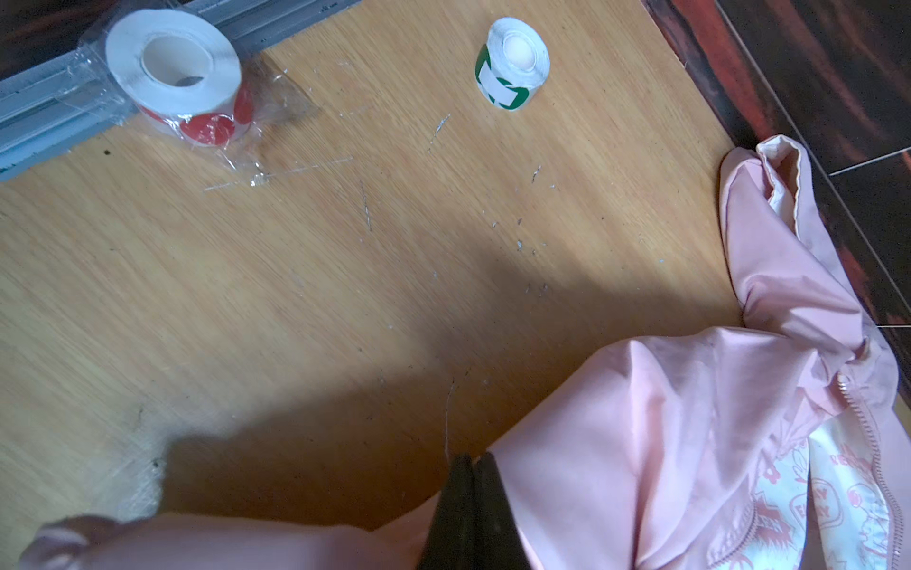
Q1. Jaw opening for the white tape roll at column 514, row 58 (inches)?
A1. Best guess: 2.1 inches.

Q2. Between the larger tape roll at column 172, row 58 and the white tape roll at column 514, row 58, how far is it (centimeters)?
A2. About 20.8 centimeters, straight-line.

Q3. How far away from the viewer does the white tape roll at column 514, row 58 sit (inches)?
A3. The depth is 9.6 inches.

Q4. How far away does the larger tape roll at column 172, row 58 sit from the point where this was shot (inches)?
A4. Estimated at 6.3 inches.

